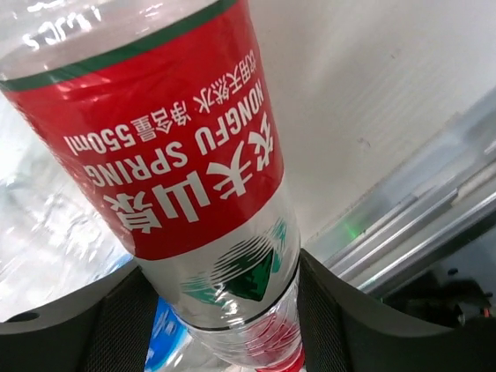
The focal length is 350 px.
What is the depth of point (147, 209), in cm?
8.3
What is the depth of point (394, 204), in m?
0.205
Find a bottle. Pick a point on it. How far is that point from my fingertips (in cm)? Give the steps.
Where the fingertips would meet: at (228, 255), depth ~ 14.9 cm
Bottle: at (144, 94), depth ~ 6.7 cm
Forward = object depth - fingertip depth = 6.7 - 14.9 = -8.2 cm
Right of the fingertips ~ -1.3 cm
Down from the fingertips ~ -4.0 cm
Distance = sqrt(forward**2 + right**2 + down**2) = sqrt((-8.2)**2 + (-1.3)**2 + (-4.0)**2) = 9.2 cm
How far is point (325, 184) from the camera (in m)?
0.184
